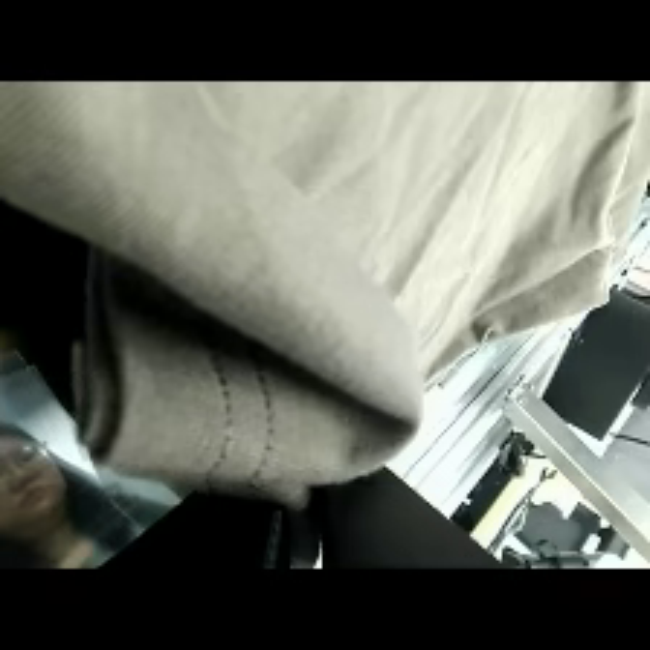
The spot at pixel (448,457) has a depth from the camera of 0.50 m.
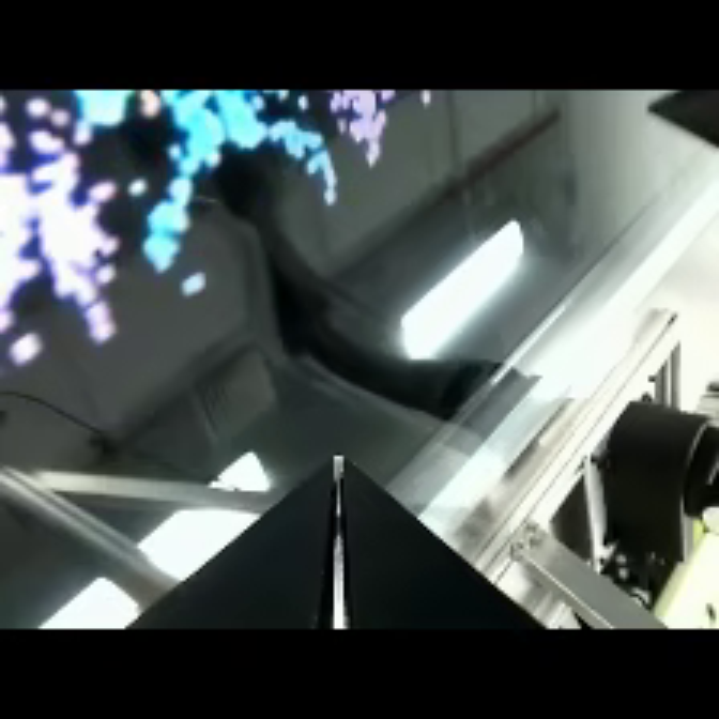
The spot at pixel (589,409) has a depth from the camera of 0.70 m.
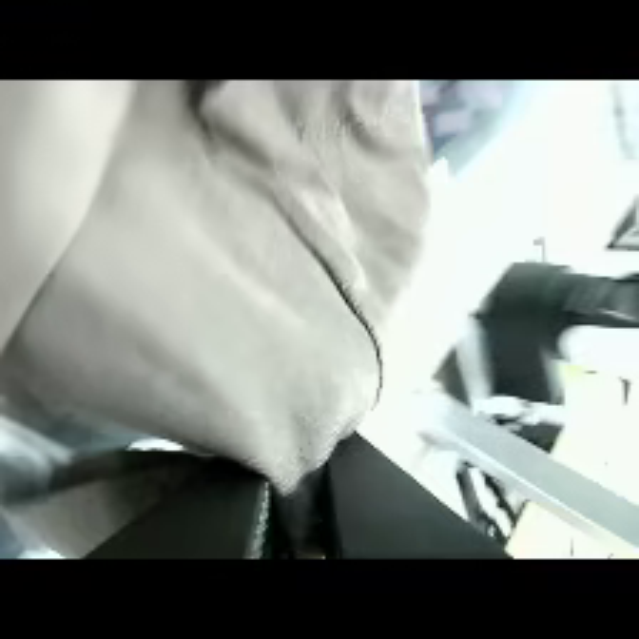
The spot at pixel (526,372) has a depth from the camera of 0.66 m.
